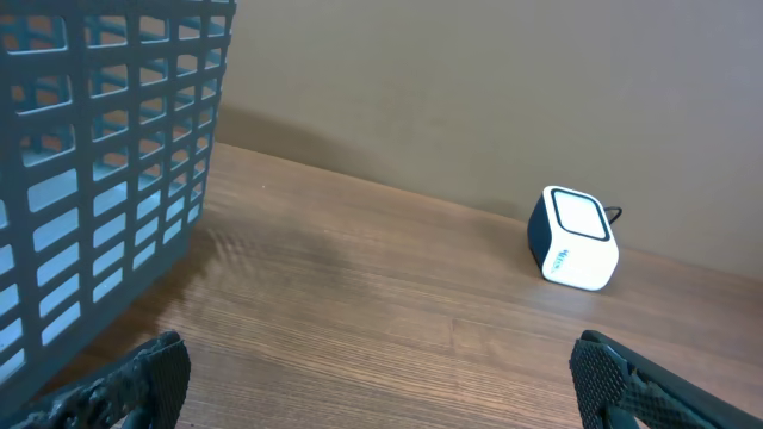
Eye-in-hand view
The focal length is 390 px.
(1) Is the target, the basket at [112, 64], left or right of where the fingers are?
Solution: Left.
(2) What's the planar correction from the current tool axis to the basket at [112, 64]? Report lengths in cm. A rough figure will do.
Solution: 13 cm to the left; 6 cm up.
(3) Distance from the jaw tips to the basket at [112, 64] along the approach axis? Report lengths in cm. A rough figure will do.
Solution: 13 cm.
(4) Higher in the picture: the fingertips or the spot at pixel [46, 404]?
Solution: The fingertips.
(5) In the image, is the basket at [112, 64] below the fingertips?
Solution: No.
